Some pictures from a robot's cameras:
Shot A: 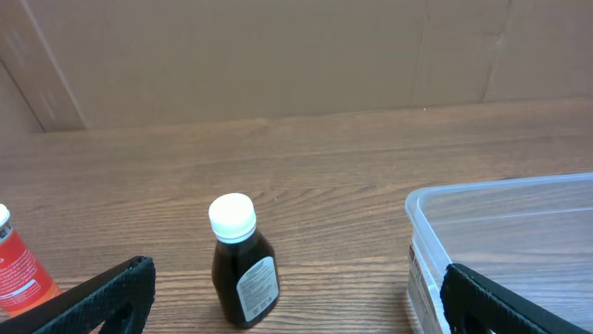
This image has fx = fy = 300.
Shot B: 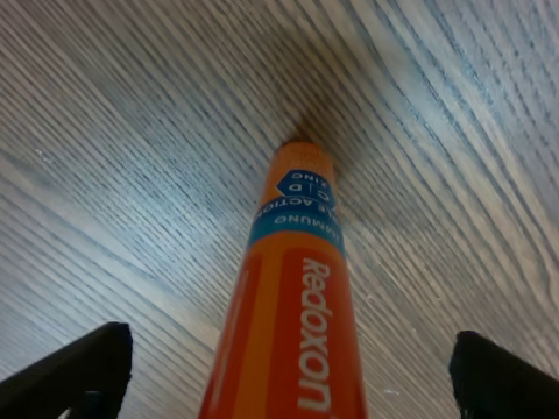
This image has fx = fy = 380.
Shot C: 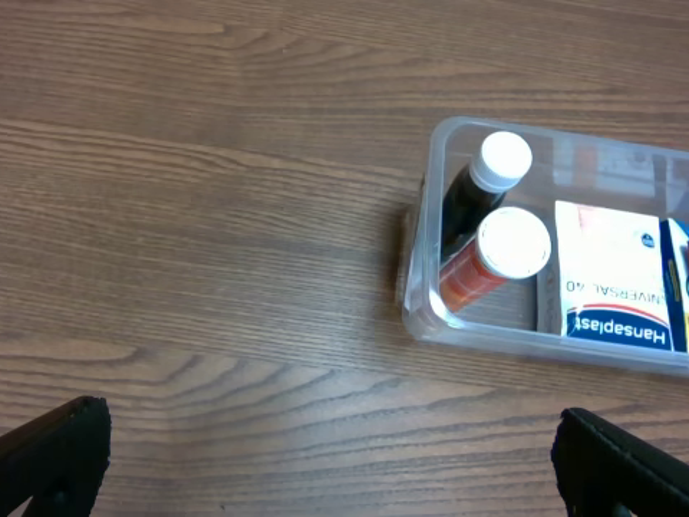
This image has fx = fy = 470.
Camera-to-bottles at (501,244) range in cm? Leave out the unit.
21.5
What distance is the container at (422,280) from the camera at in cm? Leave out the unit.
25.8
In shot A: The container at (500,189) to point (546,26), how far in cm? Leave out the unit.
49.3
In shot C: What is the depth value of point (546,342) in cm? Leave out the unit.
25.0
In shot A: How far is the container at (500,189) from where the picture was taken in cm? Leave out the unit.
22.4
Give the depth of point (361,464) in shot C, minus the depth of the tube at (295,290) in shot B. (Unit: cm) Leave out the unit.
22.7
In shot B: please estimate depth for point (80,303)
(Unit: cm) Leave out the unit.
19.9
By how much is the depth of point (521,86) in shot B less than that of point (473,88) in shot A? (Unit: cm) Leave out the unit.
45.1
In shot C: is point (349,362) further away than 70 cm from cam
No.
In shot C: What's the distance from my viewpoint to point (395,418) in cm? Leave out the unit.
31.9
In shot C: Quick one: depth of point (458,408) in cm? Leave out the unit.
32.7
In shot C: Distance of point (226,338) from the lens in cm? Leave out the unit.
32.1
